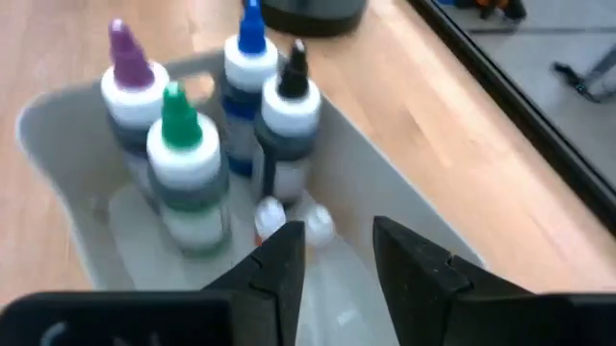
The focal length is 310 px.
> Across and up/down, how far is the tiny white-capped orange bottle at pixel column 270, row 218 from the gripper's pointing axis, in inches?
It's 1.3 in to the left and 1.1 in down in the gripper's frame.
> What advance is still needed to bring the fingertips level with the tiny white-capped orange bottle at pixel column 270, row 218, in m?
0.055 m.
